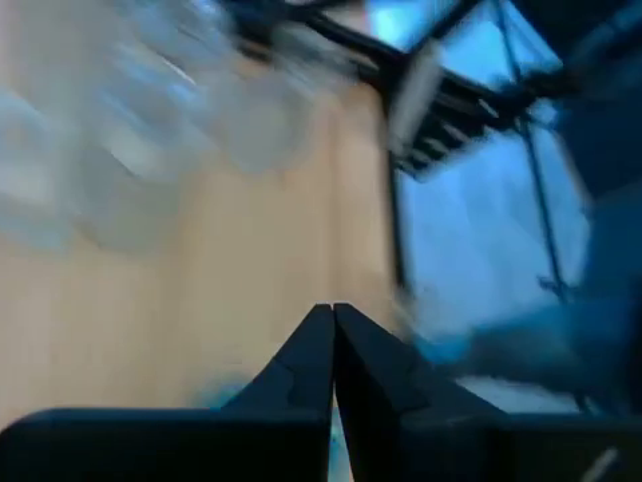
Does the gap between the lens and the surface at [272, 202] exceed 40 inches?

No

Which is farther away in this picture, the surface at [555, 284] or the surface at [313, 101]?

The surface at [555, 284]

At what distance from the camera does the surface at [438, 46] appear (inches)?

23 inches

